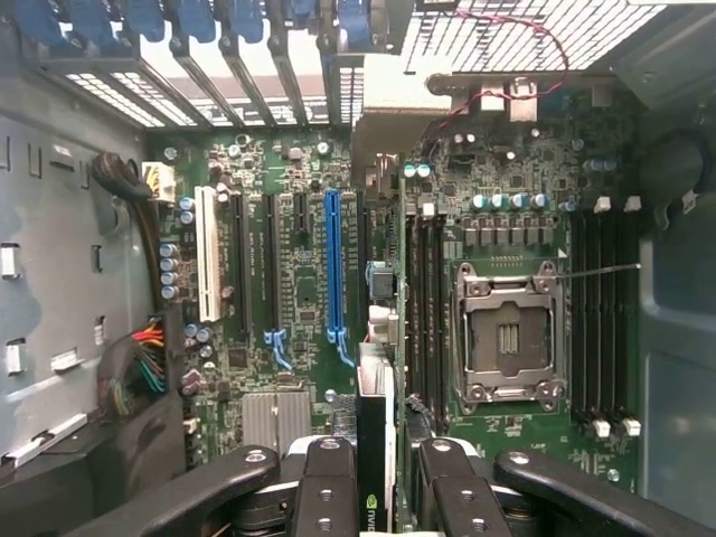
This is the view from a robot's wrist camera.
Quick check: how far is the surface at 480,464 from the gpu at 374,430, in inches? 1.2
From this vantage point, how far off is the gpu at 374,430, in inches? 4.9
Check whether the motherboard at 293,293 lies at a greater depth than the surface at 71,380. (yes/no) Yes
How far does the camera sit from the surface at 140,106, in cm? 23.9
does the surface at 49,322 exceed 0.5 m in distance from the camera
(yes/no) No
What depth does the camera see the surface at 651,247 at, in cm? 28.9
